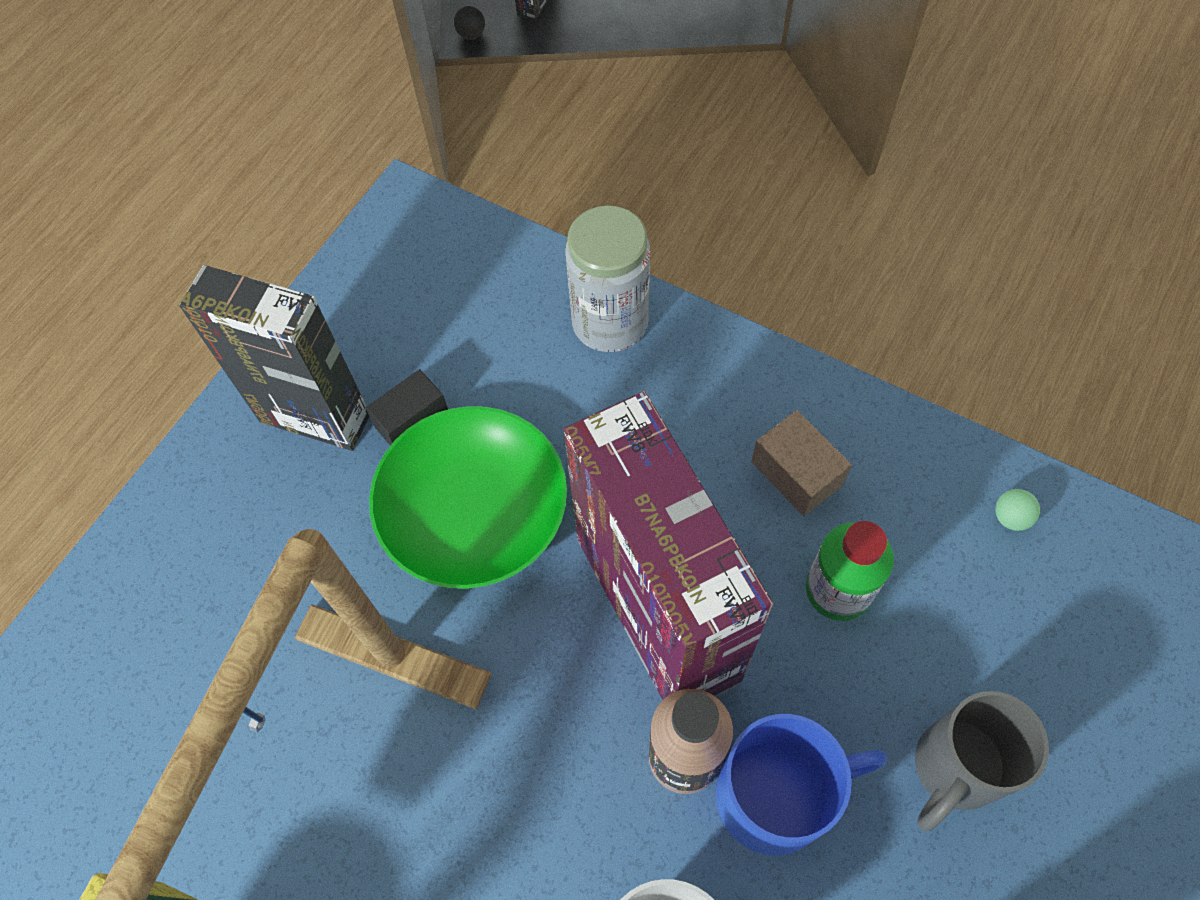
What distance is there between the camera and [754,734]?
0.765 metres

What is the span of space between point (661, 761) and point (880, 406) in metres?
0.391

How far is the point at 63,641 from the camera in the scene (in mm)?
870

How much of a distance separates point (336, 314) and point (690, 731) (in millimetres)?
541

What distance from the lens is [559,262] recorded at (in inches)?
40.16

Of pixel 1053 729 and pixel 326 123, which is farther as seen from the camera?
pixel 326 123

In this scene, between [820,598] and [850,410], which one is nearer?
[820,598]

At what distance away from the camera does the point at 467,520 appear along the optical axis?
0.902m

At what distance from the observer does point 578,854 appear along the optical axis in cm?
78.9

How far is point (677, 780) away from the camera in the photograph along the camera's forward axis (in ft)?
2.473

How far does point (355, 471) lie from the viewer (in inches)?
36.60

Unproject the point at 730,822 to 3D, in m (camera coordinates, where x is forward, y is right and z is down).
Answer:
(0.761, 0.094, 0.267)

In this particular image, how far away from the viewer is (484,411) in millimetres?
917

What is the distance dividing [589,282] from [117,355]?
1.118 metres

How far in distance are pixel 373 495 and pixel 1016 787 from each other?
533 mm

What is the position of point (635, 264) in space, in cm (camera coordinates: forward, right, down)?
(86.7, 2.9, -15.1)

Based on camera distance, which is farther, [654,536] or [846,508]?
[846,508]
